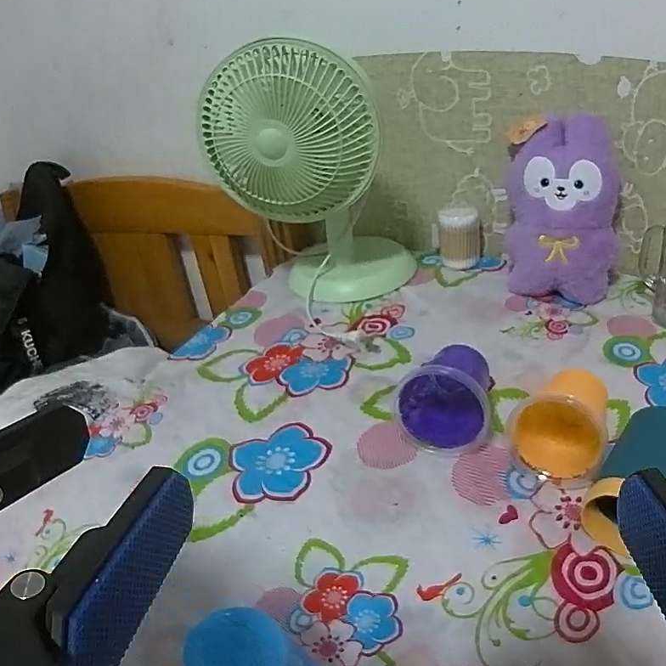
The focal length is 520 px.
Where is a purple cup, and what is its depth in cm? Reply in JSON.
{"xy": [443, 401], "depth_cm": 44.9}
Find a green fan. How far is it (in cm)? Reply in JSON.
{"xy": [287, 125], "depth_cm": 50.2}
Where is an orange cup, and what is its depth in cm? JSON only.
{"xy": [556, 431], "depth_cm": 41.0}
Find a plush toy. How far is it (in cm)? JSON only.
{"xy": [566, 174], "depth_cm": 56.5}
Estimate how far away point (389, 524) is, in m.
0.355
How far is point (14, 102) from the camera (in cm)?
93.5
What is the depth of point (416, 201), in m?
0.734
